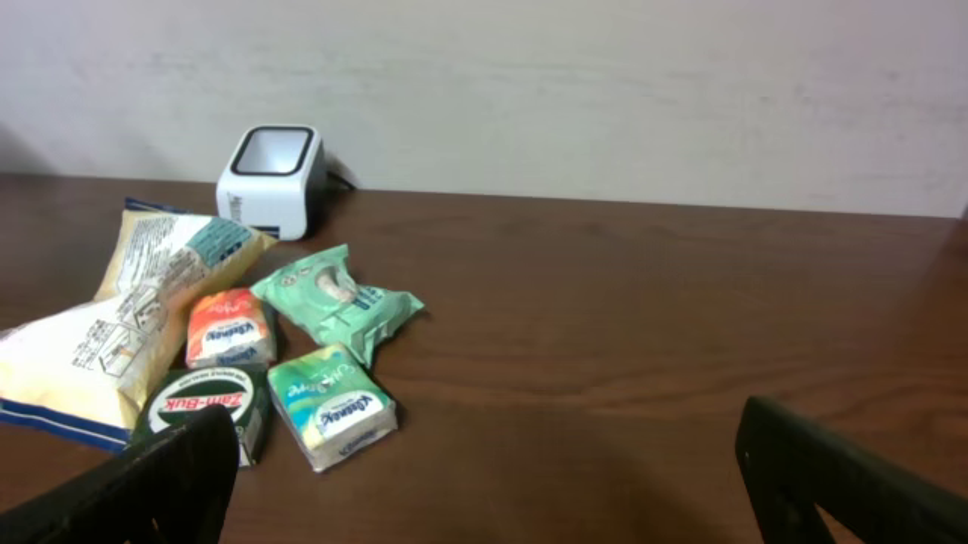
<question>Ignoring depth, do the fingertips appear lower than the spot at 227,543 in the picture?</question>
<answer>no</answer>
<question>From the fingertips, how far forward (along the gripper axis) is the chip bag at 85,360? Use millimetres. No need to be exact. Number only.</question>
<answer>162</answer>
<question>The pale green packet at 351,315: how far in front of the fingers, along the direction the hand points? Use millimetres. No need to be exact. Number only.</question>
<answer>222</answer>
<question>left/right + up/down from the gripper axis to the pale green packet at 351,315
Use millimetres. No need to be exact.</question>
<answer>90 left, then 97 down</answer>
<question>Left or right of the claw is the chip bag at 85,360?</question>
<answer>left</answer>
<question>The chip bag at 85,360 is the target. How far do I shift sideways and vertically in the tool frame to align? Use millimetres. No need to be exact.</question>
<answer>231 left, then 95 down</answer>
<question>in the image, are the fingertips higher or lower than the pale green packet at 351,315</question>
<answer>lower</answer>
